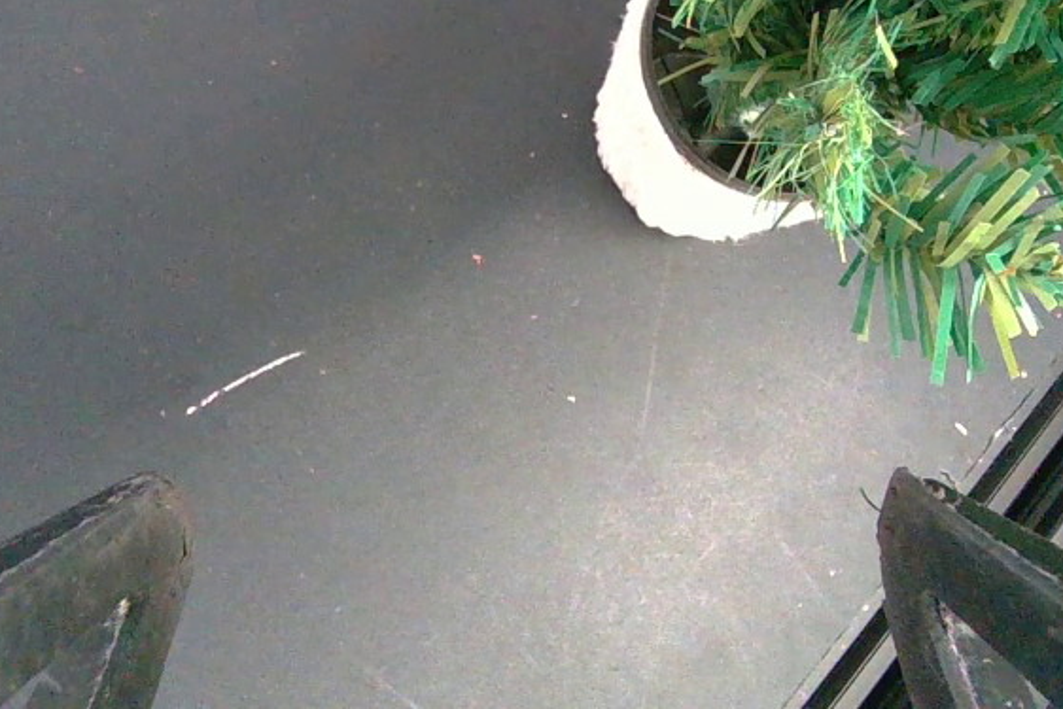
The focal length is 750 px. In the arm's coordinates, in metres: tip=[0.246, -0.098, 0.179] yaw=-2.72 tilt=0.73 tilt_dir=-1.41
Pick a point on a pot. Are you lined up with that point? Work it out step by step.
Pot: pixel (676, 190)
Going straight down, the gripper lands at: (428, 475)
Gap right in the image ≈ 0.076 m
Gap up in the image ≈ 0.095 m
Image right, in the arm's axes = (cos(yaw), sin(yaw)) = (cos(-2.72), sin(-2.72)) = (-0.912, -0.409)
Image up, in the arm's axes = (-sin(yaw), cos(yaw)) = (0.409, -0.912)
Move = gap right × image right + gap up × image up = 0.076 × (-0.912, -0.409) + 0.095 × (0.409, -0.912) = (-0.030, -0.118) m
Goal = tip + move = (0.246, -0.098) + (-0.030, -0.118) = (0.216, -0.216) m
Length of the move = √((-0.030)² + (-0.118)²) = 0.122 m
Lined up (within 0.02 m)? 0.122 ≥ 0.02, so no
